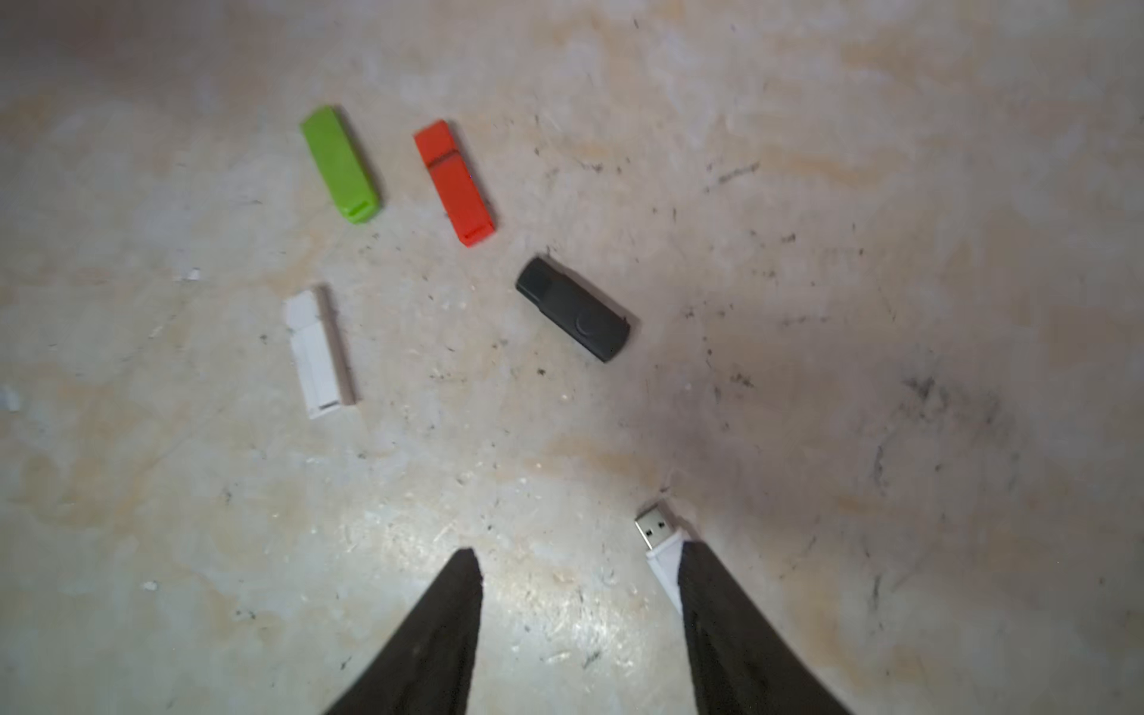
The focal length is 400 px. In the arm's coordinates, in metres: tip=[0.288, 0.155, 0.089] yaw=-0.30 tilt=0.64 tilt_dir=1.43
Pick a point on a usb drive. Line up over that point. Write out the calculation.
Usb drive: at (658, 537)
Going straight down, the gripper lands at: (598, 512)
Error right in the image ≈ 0.024 m
Error up in the image ≈ -0.007 m
Image right, in the arm's axes = (cos(yaw), sin(yaw)) = (cos(-0.30), sin(-0.30)) = (0.955, -0.296)
Image up, in the arm's axes = (-sin(yaw), cos(yaw)) = (0.296, 0.955)
Move = error right × image right + error up × image up = 0.024 × (0.955, -0.296) + (-0.007) × (0.296, 0.955) = (0.021, -0.014) m
Goal = tip + move = (0.288, 0.155) + (0.021, -0.014) = (0.309, 0.141) m
Length of the move = √(0.021² + (-0.014)²) = 0.025 m
Lined up to begin with (within 0.02 m)? 0.025 ≥ 0.02, so no
